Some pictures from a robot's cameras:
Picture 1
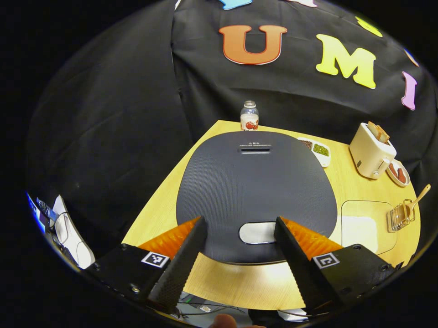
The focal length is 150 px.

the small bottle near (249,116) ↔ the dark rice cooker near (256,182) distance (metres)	0.320
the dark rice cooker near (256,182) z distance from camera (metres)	0.171
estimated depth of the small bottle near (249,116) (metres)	0.421
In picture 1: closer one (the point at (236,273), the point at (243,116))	point at (236,273)
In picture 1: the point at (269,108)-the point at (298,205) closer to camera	point at (298,205)
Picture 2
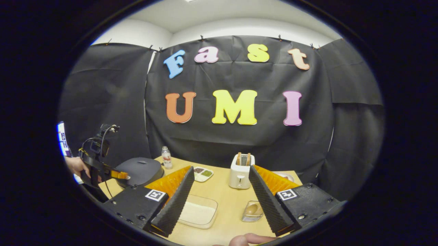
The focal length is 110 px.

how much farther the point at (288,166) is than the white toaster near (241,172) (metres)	0.279
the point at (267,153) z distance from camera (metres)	0.830
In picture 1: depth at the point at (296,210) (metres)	0.135
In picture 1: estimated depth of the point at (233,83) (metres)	0.569
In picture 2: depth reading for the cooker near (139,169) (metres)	0.345
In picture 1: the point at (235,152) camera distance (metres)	0.216
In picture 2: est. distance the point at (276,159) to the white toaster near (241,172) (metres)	0.491
